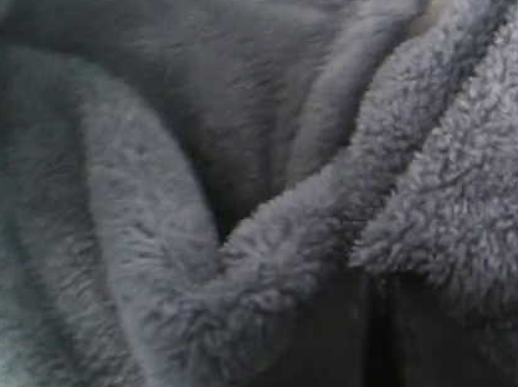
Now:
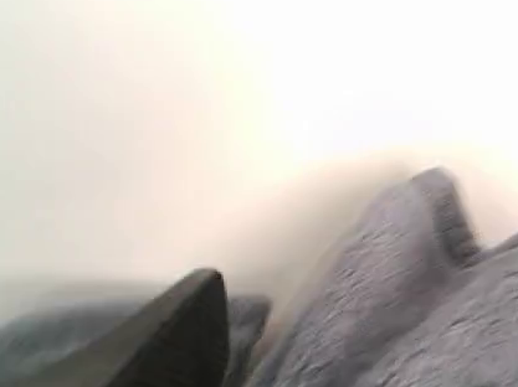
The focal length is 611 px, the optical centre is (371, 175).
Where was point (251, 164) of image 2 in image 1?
out of view
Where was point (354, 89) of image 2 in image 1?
out of view
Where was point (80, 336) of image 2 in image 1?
out of view
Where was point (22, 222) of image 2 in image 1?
out of view
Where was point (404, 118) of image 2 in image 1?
out of view
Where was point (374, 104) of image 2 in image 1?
out of view
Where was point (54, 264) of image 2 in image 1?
out of view
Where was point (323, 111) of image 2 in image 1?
out of view
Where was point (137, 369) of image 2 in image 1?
on the gripper
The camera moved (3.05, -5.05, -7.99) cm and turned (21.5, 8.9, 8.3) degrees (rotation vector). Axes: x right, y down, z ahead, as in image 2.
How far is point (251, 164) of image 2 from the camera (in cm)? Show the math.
In image 1: out of view, so can't triangulate
Estimated depth: about 29.4 cm
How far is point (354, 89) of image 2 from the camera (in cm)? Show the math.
In image 1: out of view, so can't triangulate
Estimated depth: about 31.6 cm
